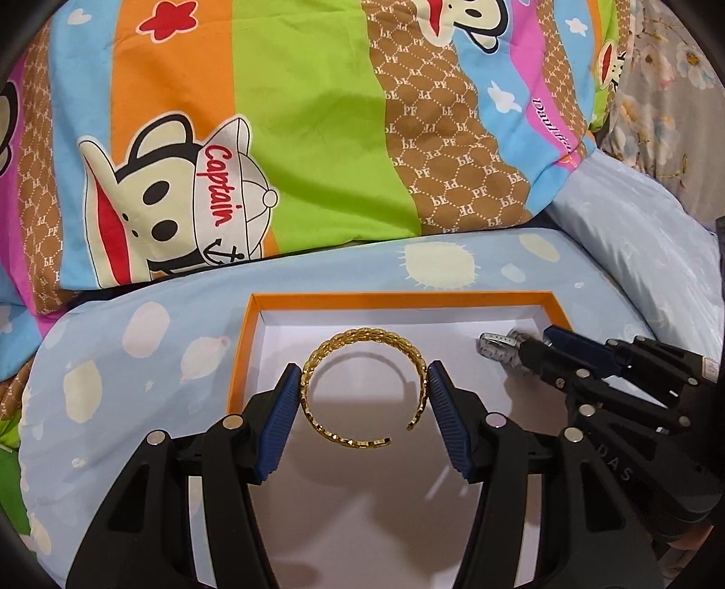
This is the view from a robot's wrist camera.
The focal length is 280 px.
Question: Tell me if the bed at (150, 344) is farther away than the bright striped quilt at (308, 136). Yes or no?
Answer: no

Question: Please compute the straight-line distance between the bed at (150, 344) and the shallow orange box at (244, 359). (Unit: meters)
Answer: 0.090m

Question: What's the camera's distance to the shallow orange box at (244, 359), in meters?
Answer: 0.136m

Question: Looking at this photo, what's the depth of the point at (361, 99), in meters?
Answer: 0.228m

